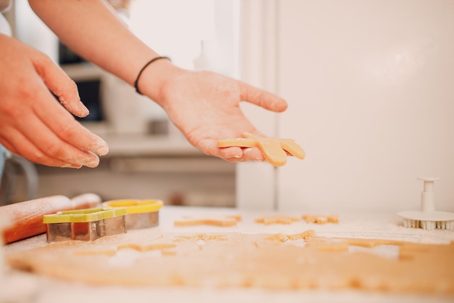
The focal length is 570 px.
<question>Need the cookie cutter located at (85, 224)'s length. Measure in mm. Reply in plain English.</question>
<answer>Roughly 69 millimetres.</answer>
